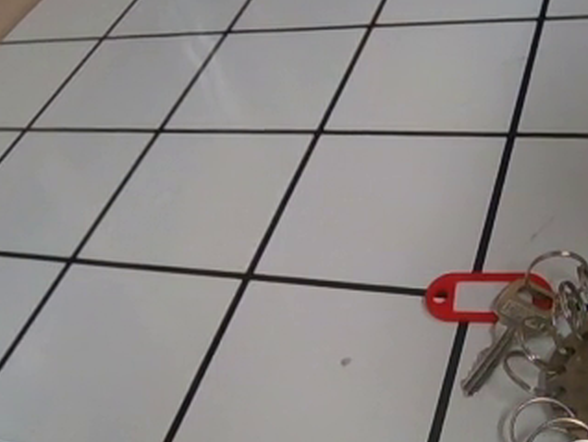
### What's the z-distance of the spot at pixel (50, 285) from the camera? Use inches.
14.2 inches

### What's the z-distance of the spot at pixel (228, 78) from the camera? Use inches.
17.8 inches

### What's the z-distance of the spot at pixel (63, 417) from the camera? Use inches.
11.8 inches

